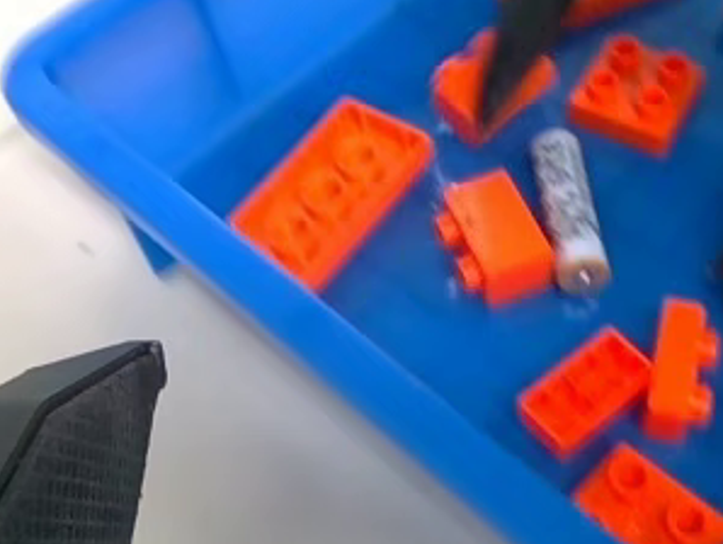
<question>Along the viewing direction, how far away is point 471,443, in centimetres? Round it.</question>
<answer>16</answer>
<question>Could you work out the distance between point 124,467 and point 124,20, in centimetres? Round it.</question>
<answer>18</answer>
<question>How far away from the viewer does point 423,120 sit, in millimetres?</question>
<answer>281</answer>
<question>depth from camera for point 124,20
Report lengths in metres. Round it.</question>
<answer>0.24</answer>
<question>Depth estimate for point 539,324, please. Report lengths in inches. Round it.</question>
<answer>9</answer>
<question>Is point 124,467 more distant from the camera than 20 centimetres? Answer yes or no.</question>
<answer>No</answer>
